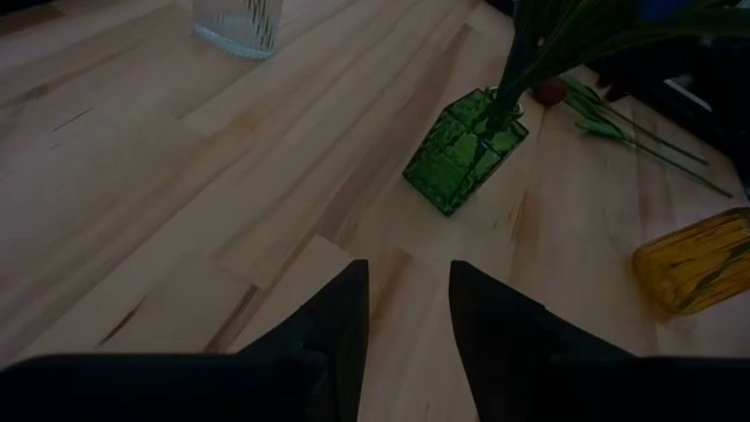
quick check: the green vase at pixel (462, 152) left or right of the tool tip Right.
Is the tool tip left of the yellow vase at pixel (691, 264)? Yep.
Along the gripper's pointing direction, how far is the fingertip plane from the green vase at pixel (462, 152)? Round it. 7 inches.
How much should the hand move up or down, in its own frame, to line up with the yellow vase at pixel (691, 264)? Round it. Down 4 inches.
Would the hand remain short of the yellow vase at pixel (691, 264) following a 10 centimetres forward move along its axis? Yep.
